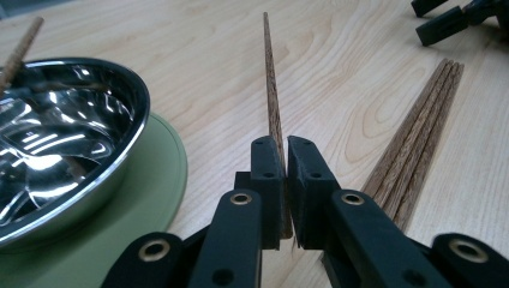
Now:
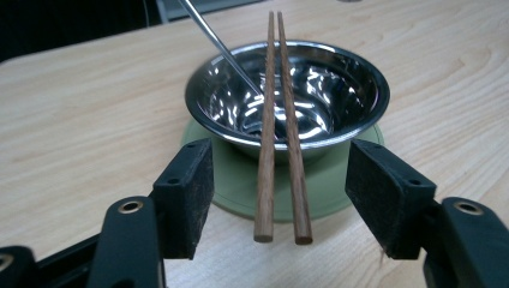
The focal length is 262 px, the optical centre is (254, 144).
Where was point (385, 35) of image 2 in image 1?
[219, 27]
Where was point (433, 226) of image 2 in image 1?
on the gripper
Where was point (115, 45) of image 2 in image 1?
out of view
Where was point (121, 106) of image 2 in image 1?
out of view
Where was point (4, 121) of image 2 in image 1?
out of view
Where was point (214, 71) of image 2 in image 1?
out of view
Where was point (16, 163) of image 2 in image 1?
out of view
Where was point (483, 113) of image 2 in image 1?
[298, 106]
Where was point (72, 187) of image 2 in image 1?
out of view
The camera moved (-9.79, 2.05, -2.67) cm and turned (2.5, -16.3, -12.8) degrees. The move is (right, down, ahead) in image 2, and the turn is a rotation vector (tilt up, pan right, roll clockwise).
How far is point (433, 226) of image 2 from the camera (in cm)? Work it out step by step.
Match in image 1: it moves with the camera, so can't triangulate
Depth by eye ≈ 6.6 cm
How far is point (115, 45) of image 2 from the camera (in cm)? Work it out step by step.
Match in image 1: out of view, so can't triangulate
Depth by eye ≈ 36.9 cm
